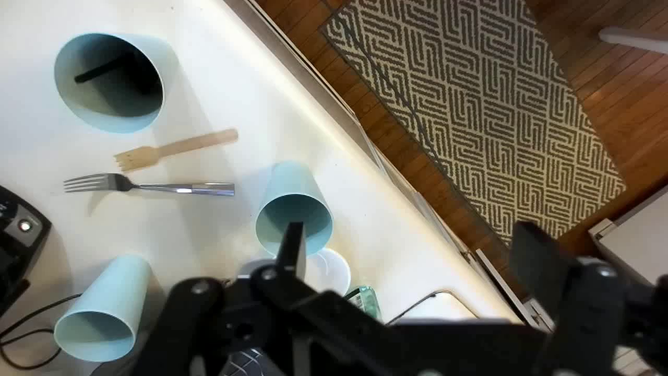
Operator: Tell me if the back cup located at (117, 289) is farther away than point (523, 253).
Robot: yes
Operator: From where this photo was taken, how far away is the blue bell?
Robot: blue bell not found
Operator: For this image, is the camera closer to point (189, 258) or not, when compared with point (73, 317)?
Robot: no
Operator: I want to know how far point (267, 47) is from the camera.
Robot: 492 millimetres
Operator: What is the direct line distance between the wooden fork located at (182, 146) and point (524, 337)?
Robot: 485 millimetres
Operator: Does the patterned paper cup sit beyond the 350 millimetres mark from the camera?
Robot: no patterned paper cup in this image
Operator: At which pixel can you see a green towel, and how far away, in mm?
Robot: no green towel in this image
